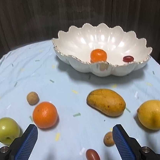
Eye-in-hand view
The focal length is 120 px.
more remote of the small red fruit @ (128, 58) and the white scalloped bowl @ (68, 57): the small red fruit
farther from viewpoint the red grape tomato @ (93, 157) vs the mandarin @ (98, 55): the mandarin
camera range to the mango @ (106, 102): 20.4 centimetres
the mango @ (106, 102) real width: 4.7 centimetres
